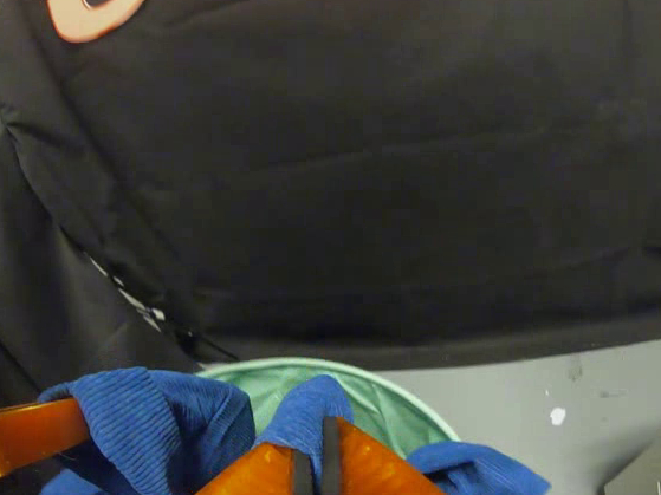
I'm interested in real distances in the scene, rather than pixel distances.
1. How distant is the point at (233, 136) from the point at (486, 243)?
58.4 cm
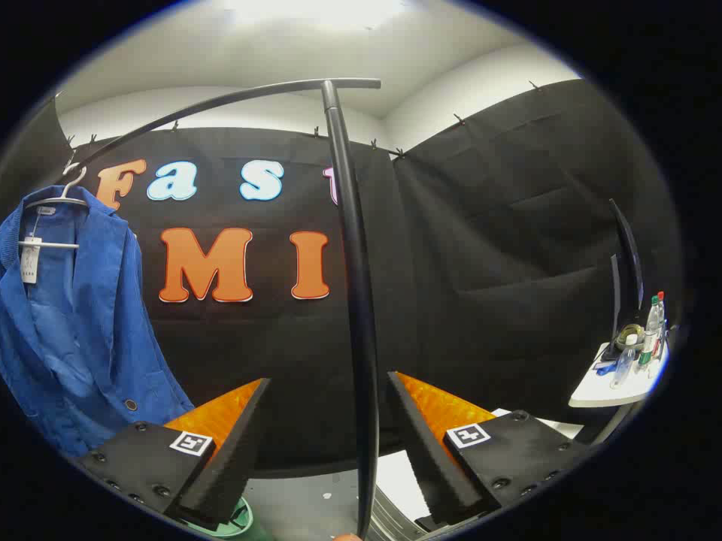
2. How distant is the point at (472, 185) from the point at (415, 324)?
80.0 cm
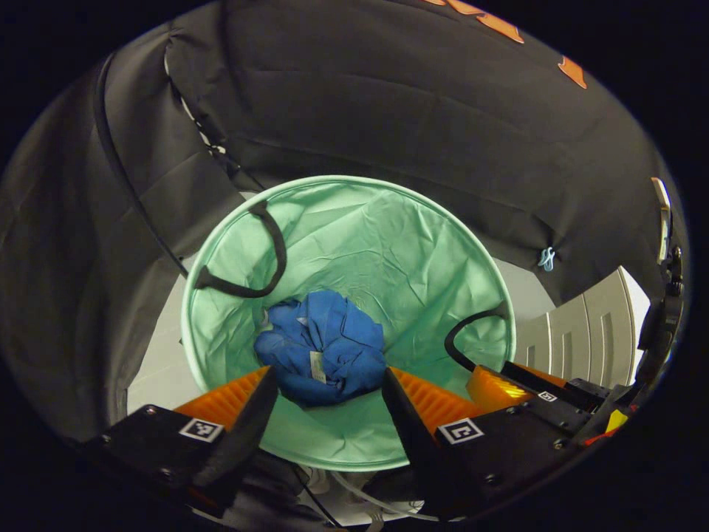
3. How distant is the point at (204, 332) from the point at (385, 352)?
43.4 cm
